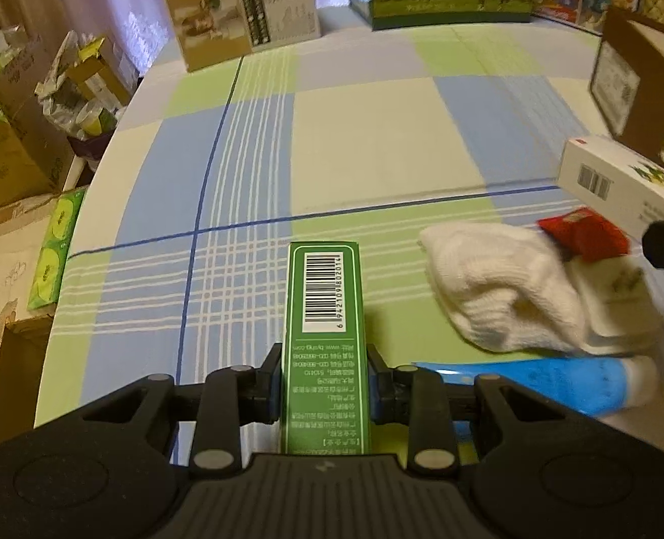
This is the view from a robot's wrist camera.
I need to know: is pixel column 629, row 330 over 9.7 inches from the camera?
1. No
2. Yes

1.

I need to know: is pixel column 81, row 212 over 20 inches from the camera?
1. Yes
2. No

2.

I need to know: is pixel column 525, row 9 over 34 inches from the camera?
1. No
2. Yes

1.

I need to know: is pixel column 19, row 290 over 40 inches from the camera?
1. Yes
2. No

2.

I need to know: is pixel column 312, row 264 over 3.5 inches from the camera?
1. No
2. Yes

2.

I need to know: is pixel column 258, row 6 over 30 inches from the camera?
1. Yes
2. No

2.

